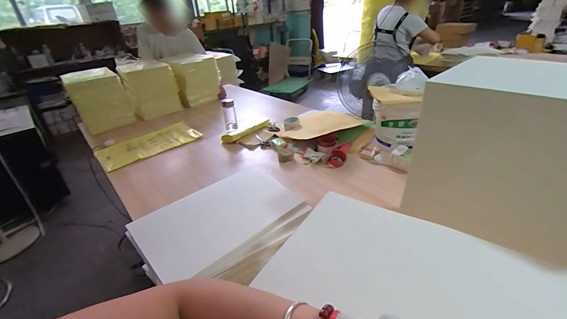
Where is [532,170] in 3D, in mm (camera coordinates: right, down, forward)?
(403, 18, 444)

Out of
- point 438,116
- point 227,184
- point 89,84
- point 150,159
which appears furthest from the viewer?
point 89,84

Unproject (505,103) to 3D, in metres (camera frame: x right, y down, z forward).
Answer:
(0.353, -0.088, 0.437)

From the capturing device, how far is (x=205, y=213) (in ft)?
2.540

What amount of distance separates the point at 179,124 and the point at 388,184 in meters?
1.271

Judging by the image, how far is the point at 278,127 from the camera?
5.095 feet

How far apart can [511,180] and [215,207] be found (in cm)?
66.6

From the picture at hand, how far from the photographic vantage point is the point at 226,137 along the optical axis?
143.8cm

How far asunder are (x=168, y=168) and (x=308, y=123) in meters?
0.776

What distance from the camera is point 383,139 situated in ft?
3.936

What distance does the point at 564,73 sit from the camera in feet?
1.619

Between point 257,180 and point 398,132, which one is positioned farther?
point 398,132

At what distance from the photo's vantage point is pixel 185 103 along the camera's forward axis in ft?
6.496

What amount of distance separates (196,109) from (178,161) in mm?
675

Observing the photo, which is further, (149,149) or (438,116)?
(149,149)

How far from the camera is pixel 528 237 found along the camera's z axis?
465 mm

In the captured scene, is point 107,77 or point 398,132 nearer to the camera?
point 398,132

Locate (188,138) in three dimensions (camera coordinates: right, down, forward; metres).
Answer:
(-0.522, -0.114, 1.517)

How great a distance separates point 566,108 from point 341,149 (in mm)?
810

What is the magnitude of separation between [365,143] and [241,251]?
925 mm

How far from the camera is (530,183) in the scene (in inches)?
17.77

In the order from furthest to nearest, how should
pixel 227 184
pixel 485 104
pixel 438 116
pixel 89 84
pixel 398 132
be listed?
pixel 89 84
pixel 398 132
pixel 227 184
pixel 438 116
pixel 485 104

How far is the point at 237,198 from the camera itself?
0.796 metres
